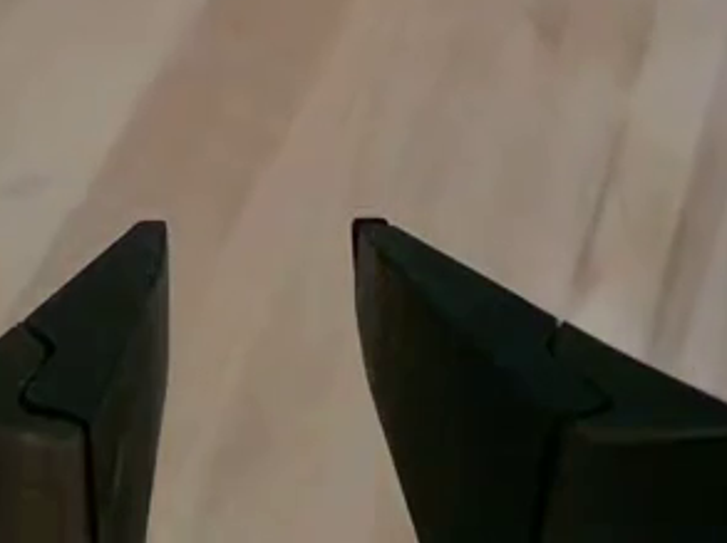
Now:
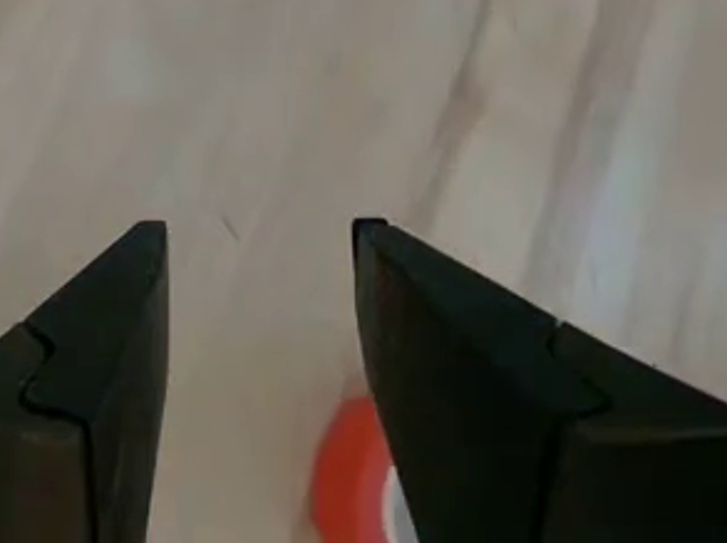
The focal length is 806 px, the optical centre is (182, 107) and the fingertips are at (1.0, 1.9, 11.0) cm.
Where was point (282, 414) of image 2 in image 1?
out of view
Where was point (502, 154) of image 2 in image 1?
[615, 320]
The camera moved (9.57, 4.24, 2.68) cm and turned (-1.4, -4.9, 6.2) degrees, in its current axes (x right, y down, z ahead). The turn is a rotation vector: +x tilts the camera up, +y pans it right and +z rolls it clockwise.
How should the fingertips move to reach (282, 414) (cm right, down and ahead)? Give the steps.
Same point in image 1: out of view, so can't triangulate
Depth ≈ 23.1 cm
Right of the camera = (x − centre x) × depth / focal length = (282 − 182) × 23.1 / 806 = 2.9 cm
Down from the camera = (y − centre y) × depth / focal length = (414 − 107) × 23.1 / 806 = 8.8 cm
Offset = (right, down, depth) − fingertips = (2.9, 8.8, 23.1) − (1.0, 1.9, 11.0) = (1.9, 6.9, 12.1) cm
Is that point where the fingertips would close? no
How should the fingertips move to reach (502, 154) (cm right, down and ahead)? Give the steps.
Same point in image 1: (615, 320)
Lens distortion: small
Without the rotation = (615, 320) rotated by (1.4, 4.9, -6.2) degrees = (726, 256)
Shift in x = 726 − 502 = 224 px
Pixels from centre = 726 − 182 = 544 px
Depth = (focal length × move right − pixels from centre × move ahead) / shift = (806 × 9.57 − 544 × 2.68) / 224 = (7713.42 − 1457.92) / 224 = 6255.5 / 224 = 27.9 cm
Right of the camera = (x − centre x) × depth / focal length = (502 − 182) × 27.9 / 806 = 11.1 cm
Down from the camera = (y − centre y) × depth / focal length = (154 − 107) × 27.9 / 806 = 1.6 cm
Offset = (right, down, depth) − fingertips = (11.1, 1.6, 27.9) − (1.0, 1.9, 11.0) = (10.1, -0.3, 16.9) cm
Is that point where the fingertips would close? no
